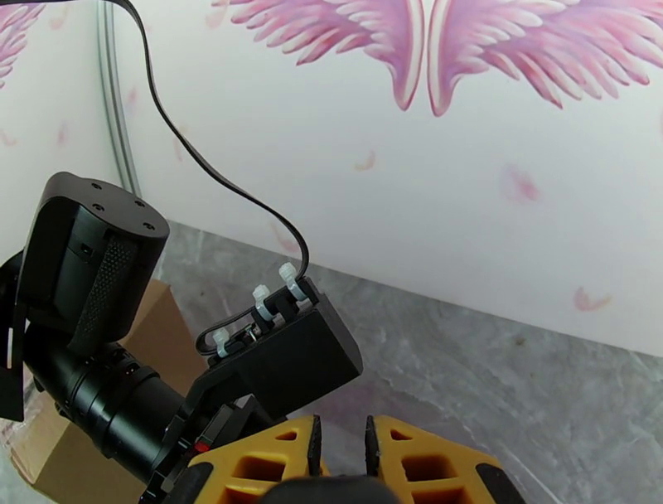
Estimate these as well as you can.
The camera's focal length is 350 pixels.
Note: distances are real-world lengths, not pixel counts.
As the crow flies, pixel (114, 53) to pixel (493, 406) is 87.9cm.
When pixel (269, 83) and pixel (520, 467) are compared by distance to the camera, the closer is pixel (520, 467).
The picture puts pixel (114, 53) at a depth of 49.0cm.
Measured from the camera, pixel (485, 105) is 34.2cm away.
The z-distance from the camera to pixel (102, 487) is 17.7cm.
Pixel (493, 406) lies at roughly 36.0cm from the camera.
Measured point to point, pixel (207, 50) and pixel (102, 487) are 56.3cm apart.
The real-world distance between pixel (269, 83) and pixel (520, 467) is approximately 57.3cm.
